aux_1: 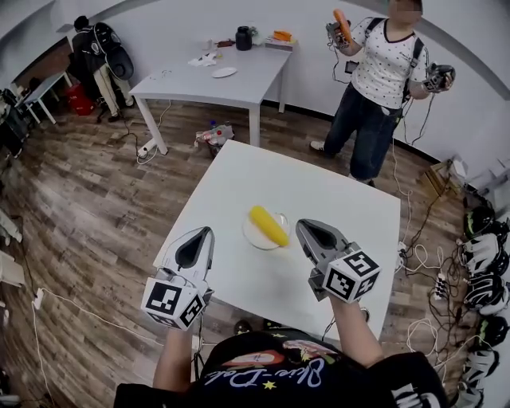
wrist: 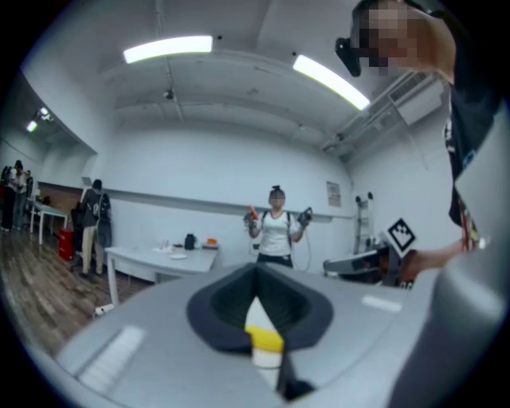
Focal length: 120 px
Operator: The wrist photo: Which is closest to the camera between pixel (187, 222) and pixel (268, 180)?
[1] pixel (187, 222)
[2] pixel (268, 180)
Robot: 1
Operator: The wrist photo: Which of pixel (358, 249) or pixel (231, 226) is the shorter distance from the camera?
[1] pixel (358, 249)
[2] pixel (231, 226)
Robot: 2
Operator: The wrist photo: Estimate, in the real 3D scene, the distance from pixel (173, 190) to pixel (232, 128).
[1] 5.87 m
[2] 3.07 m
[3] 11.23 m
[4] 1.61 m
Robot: 4
